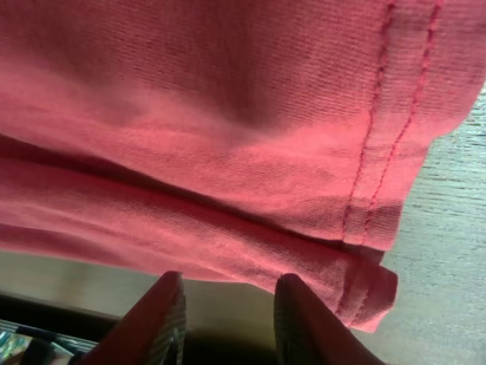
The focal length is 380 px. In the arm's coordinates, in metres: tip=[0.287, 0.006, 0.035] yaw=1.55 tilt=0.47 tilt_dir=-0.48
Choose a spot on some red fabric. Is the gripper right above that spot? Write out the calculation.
Red fabric: pixel (152, 105)
Where the gripper would land: (254, 178)
Offset right in the image: about -0.029 m
Offset up in the image: about 0.025 m
Image right, in the arm's axes = (cos(yaw), sin(yaw)) = (cos(1.55), sin(1.55)) = (0.021, 1.000)
Image up, in the arm's axes = (-sin(yaw), cos(yaw)) = (-1.000, 0.021)
Move = offset right * image right + offset up * image up = -0.029 * (0.021, 1.000) + 0.025 * (-1.000, 0.021) = (-0.026, -0.028) m
Target = tip + move = (0.287, 0.006) + (-0.026, -0.028) = (0.261, -0.022) m
Distance to move = sqrt((-0.026)^2 + (-0.028)^2) = 0.038 m
Lined up (within 0.02 m)? 0.038 >= 0.02, so no
